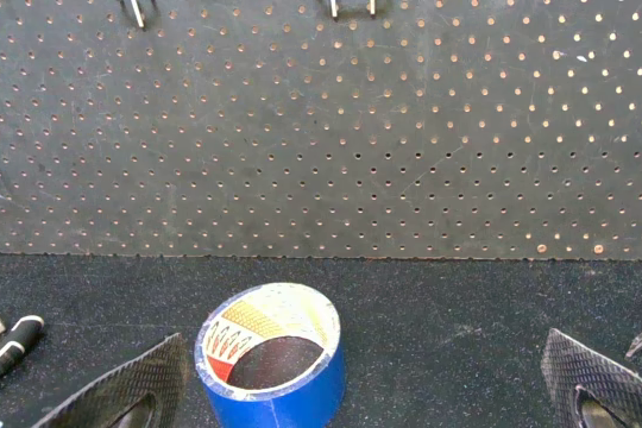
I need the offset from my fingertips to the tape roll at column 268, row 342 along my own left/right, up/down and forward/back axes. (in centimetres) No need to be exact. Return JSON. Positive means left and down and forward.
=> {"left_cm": 8, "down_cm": 15, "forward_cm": 14}
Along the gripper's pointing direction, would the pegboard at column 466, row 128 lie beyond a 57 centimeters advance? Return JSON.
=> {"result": false}
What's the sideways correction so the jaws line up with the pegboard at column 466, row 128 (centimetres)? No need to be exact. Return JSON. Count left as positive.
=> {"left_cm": -8}
